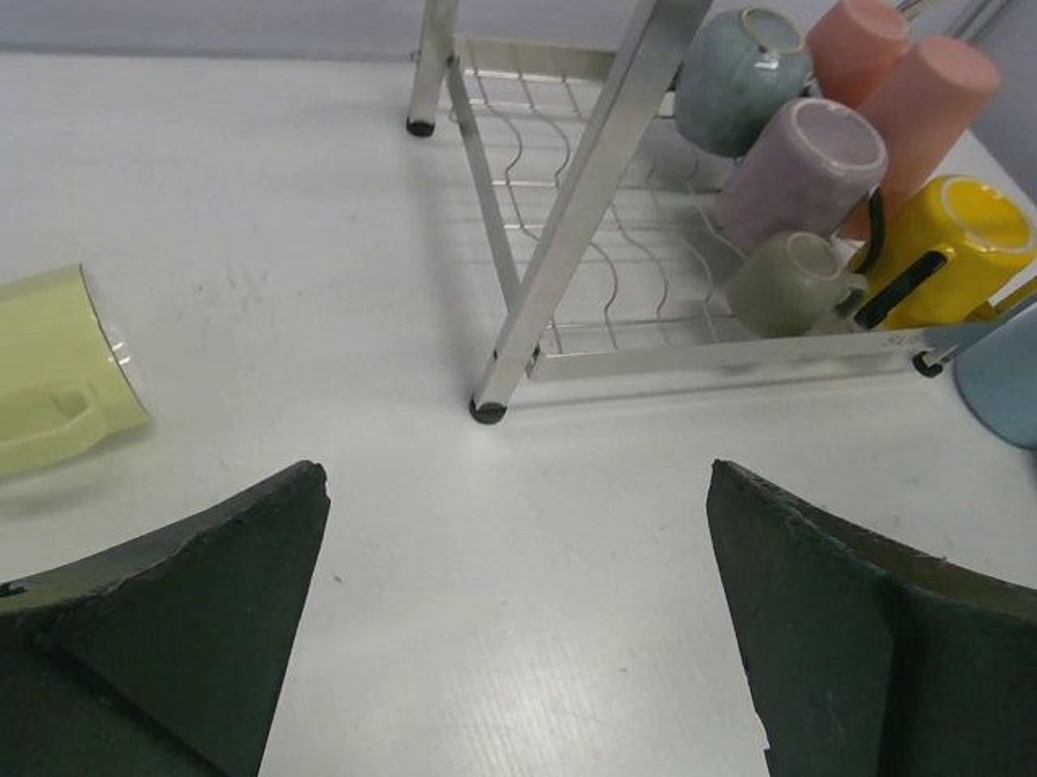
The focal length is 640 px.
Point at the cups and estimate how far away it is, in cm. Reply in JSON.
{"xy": [802, 162], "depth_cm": 40.9}
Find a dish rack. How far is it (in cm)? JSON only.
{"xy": [580, 186], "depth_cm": 25.3}
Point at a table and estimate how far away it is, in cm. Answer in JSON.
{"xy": [324, 211], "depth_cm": 45.1}
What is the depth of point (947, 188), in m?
0.42
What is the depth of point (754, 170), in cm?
44.0
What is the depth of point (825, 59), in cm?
48.5
